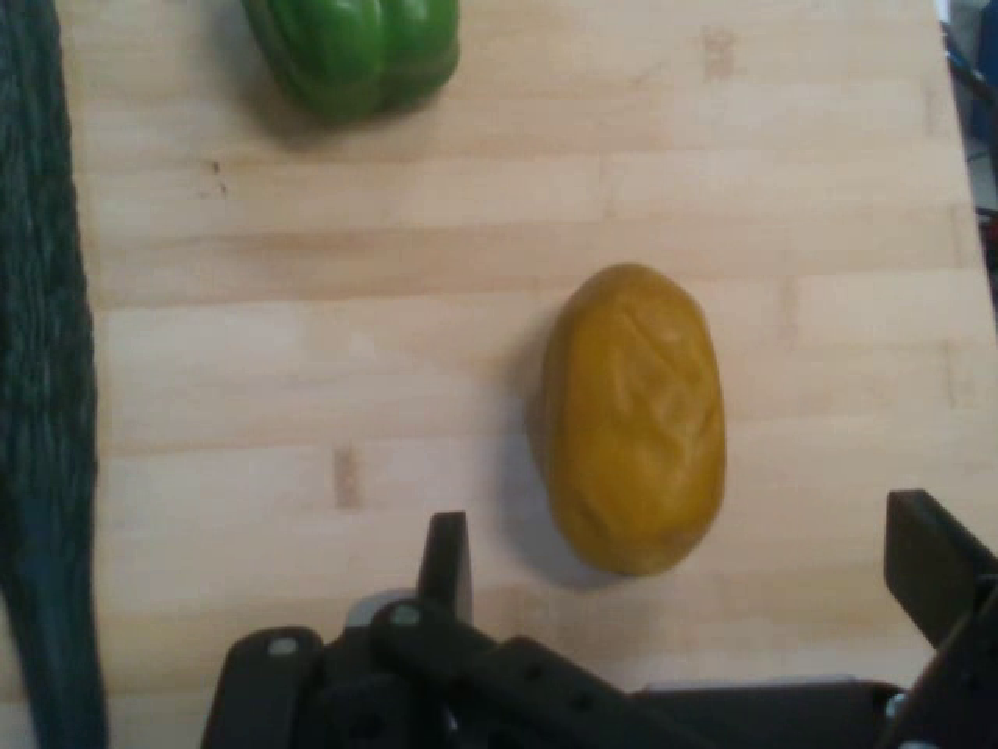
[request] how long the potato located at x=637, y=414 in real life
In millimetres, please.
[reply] Looks like 91mm.
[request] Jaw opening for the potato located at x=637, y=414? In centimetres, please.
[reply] Best guess: 5.2cm.
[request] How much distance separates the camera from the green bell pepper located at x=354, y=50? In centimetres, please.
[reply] Close to 28.3cm.
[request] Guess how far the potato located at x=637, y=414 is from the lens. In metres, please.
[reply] Somewhere near 0.260m.
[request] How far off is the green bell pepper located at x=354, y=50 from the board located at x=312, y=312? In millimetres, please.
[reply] The distance is about 84mm.
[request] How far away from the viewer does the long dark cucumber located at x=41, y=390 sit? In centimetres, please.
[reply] Roughly 28.5cm from the viewpoint.
